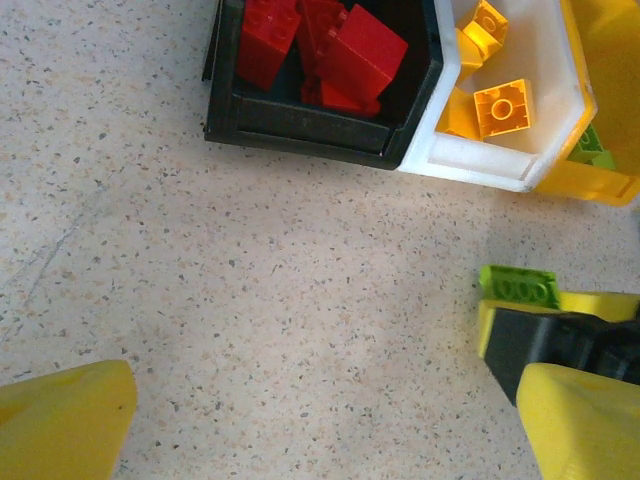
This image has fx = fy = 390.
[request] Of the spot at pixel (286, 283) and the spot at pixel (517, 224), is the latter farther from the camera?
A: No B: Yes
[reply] B: Yes
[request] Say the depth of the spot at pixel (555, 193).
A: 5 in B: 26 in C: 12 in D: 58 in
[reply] C: 12 in
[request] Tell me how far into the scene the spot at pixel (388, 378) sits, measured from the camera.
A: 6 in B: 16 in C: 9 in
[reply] C: 9 in
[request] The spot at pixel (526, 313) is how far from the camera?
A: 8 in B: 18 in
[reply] A: 8 in
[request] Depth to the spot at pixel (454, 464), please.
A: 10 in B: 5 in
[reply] A: 10 in
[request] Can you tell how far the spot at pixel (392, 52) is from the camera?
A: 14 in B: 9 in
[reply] B: 9 in
